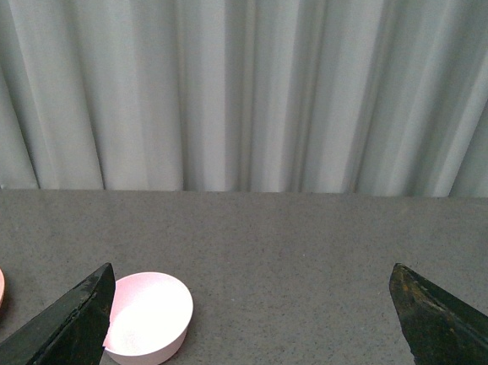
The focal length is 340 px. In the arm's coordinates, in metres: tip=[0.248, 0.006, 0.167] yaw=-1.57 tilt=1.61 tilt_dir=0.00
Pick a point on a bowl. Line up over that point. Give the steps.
Bowl: pixel (153, 303)
Where the gripper would land: below the image
Offset right in the image ≈ -0.102 m
Offset up in the image ≈ 0.258 m
Image right, in the arm's axes = (cos(yaw), sin(yaw)) = (cos(-1.57), sin(-1.57)) = (0.001, -1.000)
Image up, in the arm's axes = (-sin(yaw), cos(yaw)) = (1.000, 0.001)
Move = offset right · image right + offset up · image up = -0.102 · (0.001, -1.000) + 0.258 · (1.000, 0.001) = (0.258, 0.102) m
Goal = tip + move = (0.248, 0.006) + (0.258, 0.102) = (0.506, 0.108) m
Distance to move = √(0.258² + 0.102²) = 0.277 m
Lined up to begin with (within 0.02 m)? 0.277 ≥ 0.02, so no
